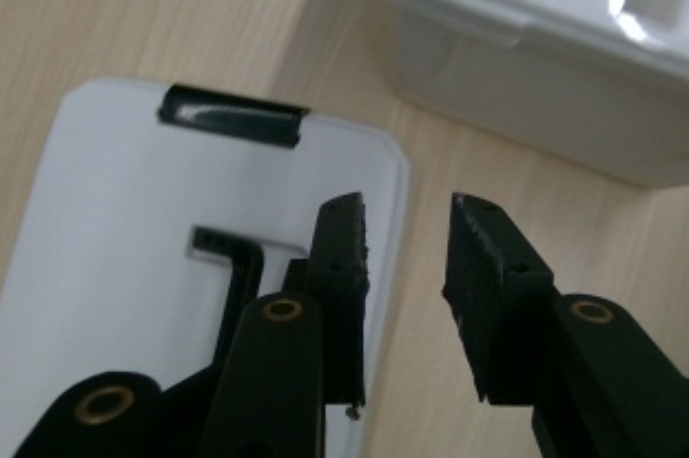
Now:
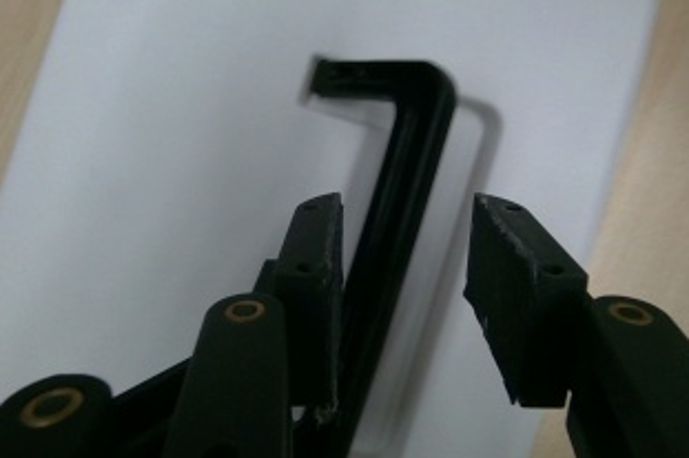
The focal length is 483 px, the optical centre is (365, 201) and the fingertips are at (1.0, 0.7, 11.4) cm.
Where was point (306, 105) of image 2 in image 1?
[190, 255]
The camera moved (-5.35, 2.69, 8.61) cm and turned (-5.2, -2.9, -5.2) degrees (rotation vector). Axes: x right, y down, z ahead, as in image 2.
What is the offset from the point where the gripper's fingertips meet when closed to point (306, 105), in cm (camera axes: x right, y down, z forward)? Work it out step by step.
Match in image 1: (190, 255)
Lens distortion: small
With the camera's turn undone = (190, 255) rotated by (5.2, 2.9, 5.2) degrees = (216, 196)
Shift in y = 196 − 105 = 91 px
Pixels from centre = 196 − 201 = -5 px
Depth = (focal length × move down − pixels from centre × move ahead) ÷ shift = (483 × 2.69 − (-5) × 8.61) ÷ 91 = (1299.27 − (-43.05)) ÷ 91 = 1342.32 ÷ 91 = 14.8 cm
Right of the camera = (x − centre x) × depth ÷ focal length = (306 − 365) × 14.8 ÷ 483 = -1.8 cm
Down from the camera = (y − centre y) × depth ÷ focal length = (105 − 201) × 14.8 ÷ 483 = -2.9 cm
From the fingertips = (right, down, depth) − fingertips = (-1.8, -2.9, 14.8) − (1.0, 0.7, 11.4) = (-2.8, -3.6, 3.4) cm
Would closing now pinch that exact spot? no
